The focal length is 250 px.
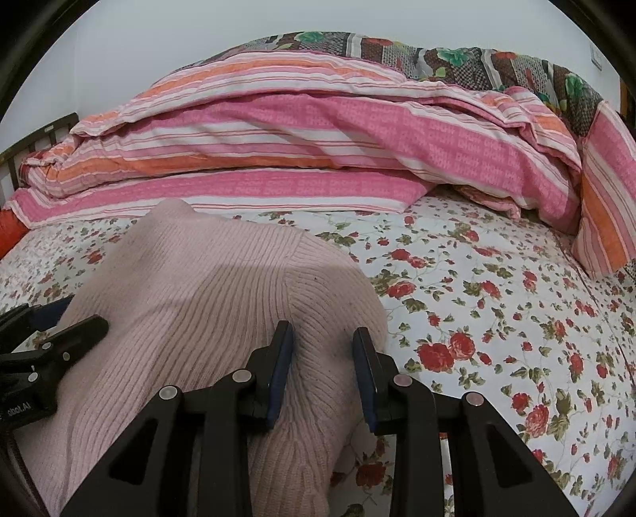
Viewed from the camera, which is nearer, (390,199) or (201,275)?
(201,275)

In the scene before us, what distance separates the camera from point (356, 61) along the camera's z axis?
0.948 feet

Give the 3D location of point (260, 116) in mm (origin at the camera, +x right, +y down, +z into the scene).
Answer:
(-82, -201, 266)

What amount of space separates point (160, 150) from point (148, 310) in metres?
0.33

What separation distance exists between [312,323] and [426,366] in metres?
0.07

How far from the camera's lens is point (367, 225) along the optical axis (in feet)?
0.81

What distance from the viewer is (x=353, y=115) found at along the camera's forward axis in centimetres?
25.2

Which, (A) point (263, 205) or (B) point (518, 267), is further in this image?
(A) point (263, 205)

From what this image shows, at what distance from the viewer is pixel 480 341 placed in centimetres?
13.3

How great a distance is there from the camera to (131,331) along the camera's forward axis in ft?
0.33

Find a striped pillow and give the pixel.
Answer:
(608,191)

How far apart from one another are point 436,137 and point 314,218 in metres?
0.19

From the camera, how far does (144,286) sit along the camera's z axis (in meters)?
0.13

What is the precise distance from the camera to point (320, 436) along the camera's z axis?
0.08 meters

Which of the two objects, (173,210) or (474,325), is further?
(173,210)

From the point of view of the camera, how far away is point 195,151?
302mm

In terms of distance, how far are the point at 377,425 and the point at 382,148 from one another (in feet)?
0.96

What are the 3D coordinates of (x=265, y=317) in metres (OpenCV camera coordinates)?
(-0.030, 0.024, 0.122)
